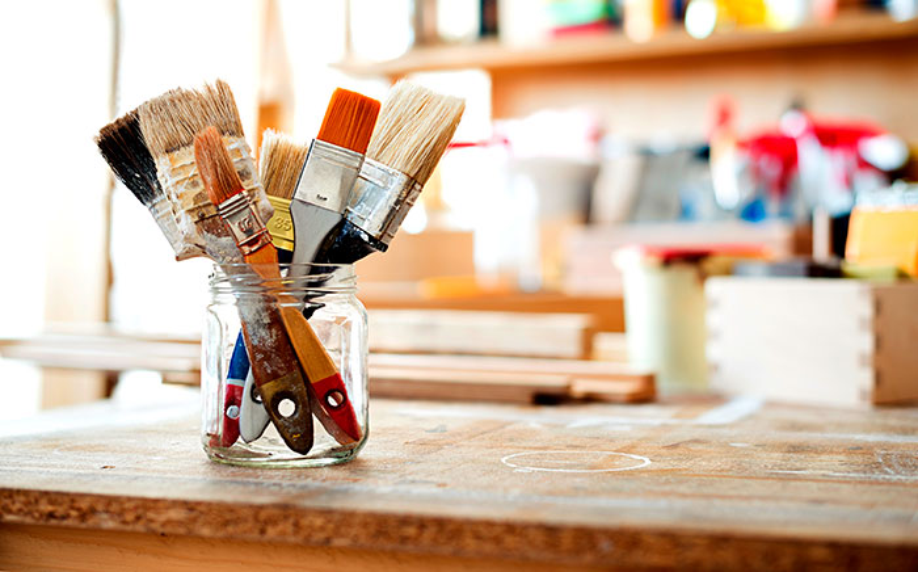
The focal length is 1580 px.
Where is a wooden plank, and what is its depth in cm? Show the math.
Position in the image: (506, 386)
Opposite edges: (370, 381), (653, 388)
Span in pixels = √((653 - 370)² + (388 - 381)²) = 283 px
True span ≈ 24.2 cm
Distance from the camera = focal length × true span / span in pixels = 1580 × 24.2 / 283 = 135.1 cm
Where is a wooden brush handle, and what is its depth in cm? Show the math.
Position in the image: (311, 360)
Opposite edges: (259, 249), (350, 444)
Span in pixels = √((350 - 259)² + (444 - 249)²) = 215 px
True span ≈ 13.4 cm
Distance from the camera = focal length × true span / span in pixels = 1580 × 13.4 / 215 = 98.5 cm
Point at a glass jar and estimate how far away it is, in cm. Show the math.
Position in the image: (285, 366)
Opposite edges: (282, 264), (282, 466)
Span in pixels = 466 - 264 = 202 px
True span ≈ 12.7 cm
Distance from the camera = focal length × true span / span in pixels = 1580 × 12.7 / 202 = 99.3 cm
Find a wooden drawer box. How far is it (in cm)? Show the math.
Position in the image: (813, 340)
Opposite edges: (708, 332), (916, 348)
Span in pixels = √((916 - 708)² + (348 - 332)²) = 209 px
True span ≈ 18.0 cm
Distance from the camera = focal length × true span / span in pixels = 1580 × 18.0 / 209 = 136.1 cm
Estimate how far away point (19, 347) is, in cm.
153.8
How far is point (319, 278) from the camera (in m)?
1.004
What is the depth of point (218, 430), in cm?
100.8
